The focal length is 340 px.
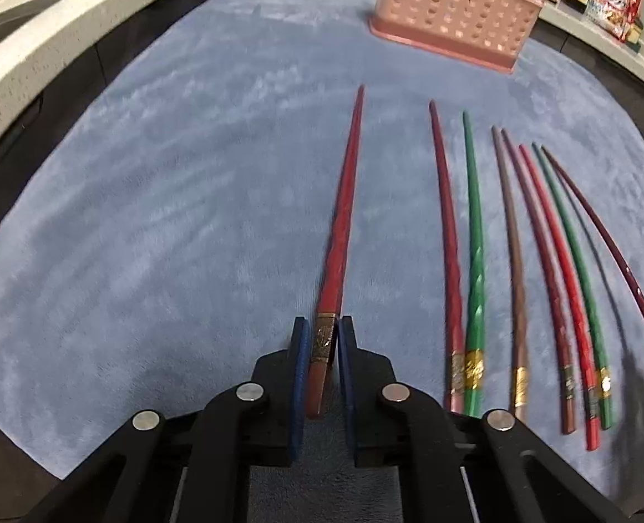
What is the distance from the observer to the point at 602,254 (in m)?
0.200

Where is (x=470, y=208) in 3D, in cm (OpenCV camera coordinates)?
(9.3, -3.2, 19.9)

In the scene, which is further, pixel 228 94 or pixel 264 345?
pixel 228 94

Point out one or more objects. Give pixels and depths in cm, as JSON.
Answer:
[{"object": "dark red chopstick", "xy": [341, 205], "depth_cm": 18.4}, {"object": "pink perforated utensil holder", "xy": [458, 7], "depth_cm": 26.1}, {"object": "blue mat", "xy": [167, 187], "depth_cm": 17.9}]

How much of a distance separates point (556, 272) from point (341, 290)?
14.6 centimetres

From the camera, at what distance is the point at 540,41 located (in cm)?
57.8

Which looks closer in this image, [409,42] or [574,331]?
[574,331]

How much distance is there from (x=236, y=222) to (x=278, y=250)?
28mm

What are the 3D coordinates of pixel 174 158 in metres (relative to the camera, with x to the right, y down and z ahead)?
(-0.092, -0.063, 0.190)

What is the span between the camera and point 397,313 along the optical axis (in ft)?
0.525

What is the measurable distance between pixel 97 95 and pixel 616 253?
0.534 meters

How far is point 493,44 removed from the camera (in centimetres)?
29.3

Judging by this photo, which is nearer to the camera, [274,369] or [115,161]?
[274,369]

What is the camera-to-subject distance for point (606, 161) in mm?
269

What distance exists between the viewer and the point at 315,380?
0.422ft

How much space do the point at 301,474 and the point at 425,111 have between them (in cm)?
25.6

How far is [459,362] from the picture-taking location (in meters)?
0.149

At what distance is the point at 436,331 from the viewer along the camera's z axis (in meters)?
0.158
